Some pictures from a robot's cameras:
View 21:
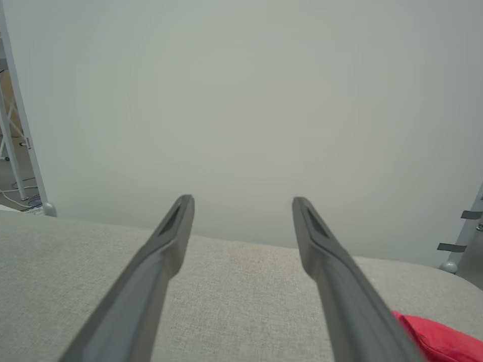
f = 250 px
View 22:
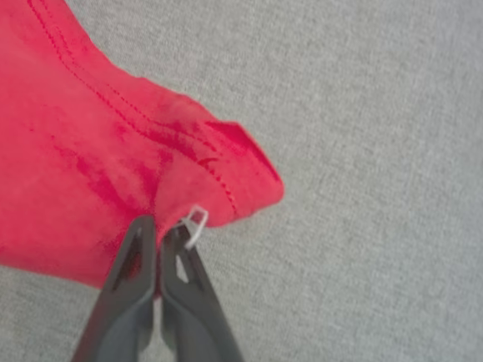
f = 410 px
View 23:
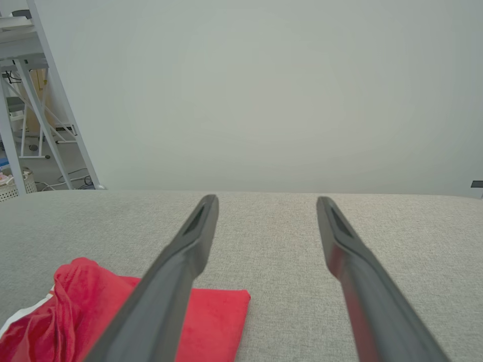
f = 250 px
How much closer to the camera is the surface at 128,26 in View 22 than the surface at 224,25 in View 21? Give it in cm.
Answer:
32.5 cm
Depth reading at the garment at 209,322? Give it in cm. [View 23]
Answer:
Roughly 23.8 cm
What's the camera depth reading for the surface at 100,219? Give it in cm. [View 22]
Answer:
Roughly 15.0 cm
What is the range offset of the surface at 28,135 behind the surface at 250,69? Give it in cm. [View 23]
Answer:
Roughly 180.2 cm
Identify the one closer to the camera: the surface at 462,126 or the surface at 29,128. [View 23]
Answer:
The surface at 462,126
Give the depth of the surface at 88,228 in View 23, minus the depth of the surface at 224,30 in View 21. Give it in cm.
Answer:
-10.3 cm
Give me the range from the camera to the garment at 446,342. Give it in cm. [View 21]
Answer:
Roughly 23.6 cm
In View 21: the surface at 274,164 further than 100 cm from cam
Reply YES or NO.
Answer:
NO
